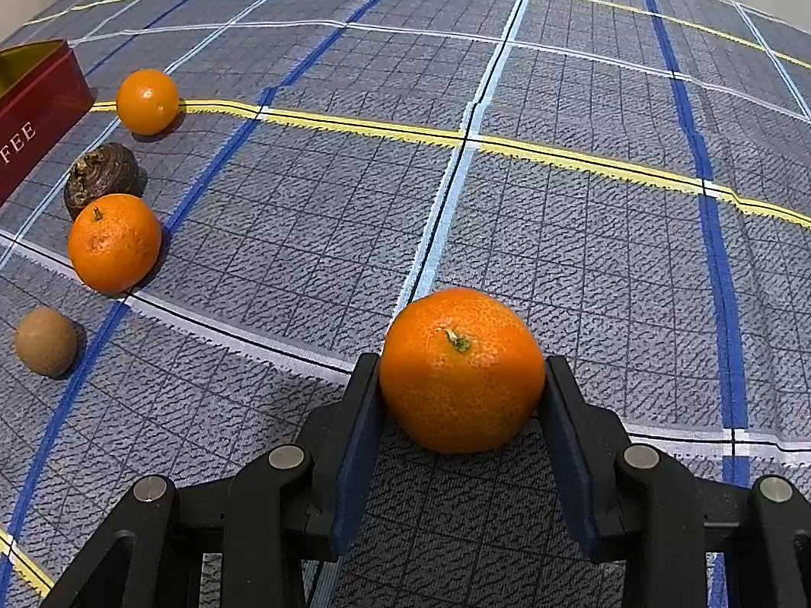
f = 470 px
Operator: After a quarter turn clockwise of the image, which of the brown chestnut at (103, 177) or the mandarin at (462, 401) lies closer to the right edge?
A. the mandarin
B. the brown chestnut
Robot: B
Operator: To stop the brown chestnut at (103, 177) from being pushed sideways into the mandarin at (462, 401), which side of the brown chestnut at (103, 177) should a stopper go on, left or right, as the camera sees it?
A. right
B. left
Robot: A
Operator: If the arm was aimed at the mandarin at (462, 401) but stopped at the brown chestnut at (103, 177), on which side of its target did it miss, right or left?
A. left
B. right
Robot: A
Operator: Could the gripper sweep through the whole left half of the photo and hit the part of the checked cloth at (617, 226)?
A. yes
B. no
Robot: B
